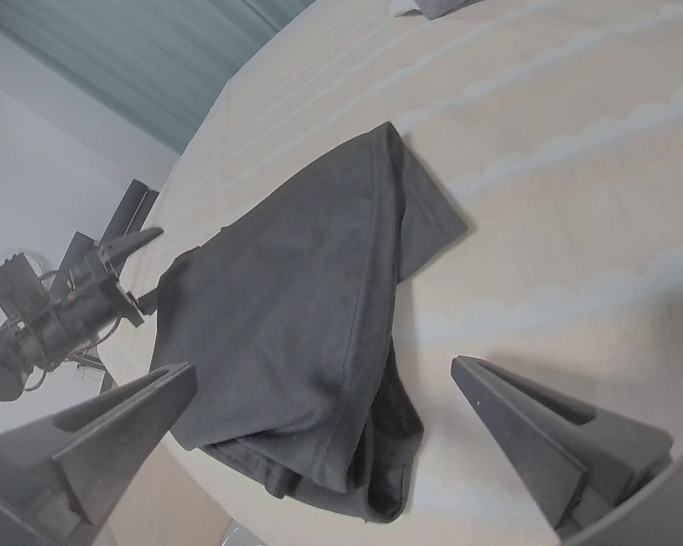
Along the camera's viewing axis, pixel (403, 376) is 13.1 cm out.
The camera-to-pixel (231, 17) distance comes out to 105.6 cm.
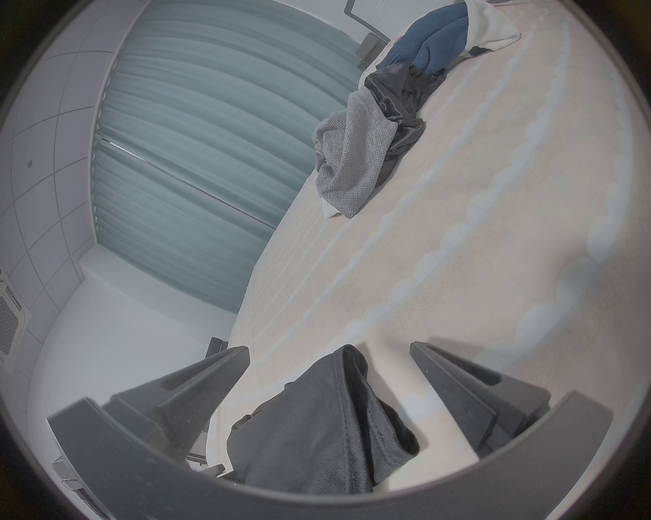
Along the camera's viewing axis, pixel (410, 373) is 9.1 cm out.
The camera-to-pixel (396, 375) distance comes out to 9.8 cm.
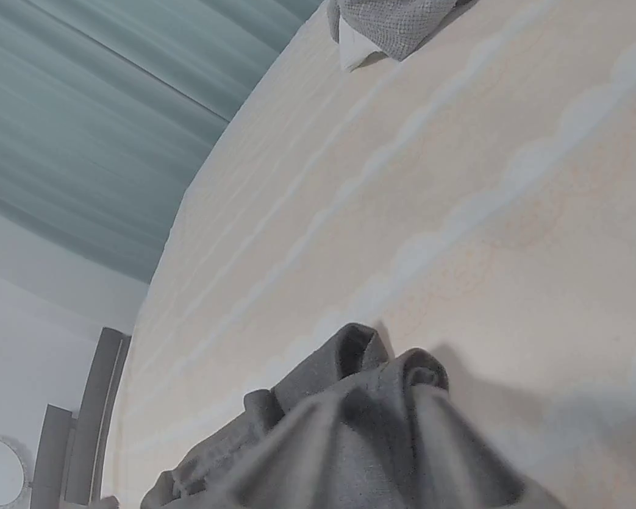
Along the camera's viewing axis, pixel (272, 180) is 32.4 cm out.
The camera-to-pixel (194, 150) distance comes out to 159.4 cm.
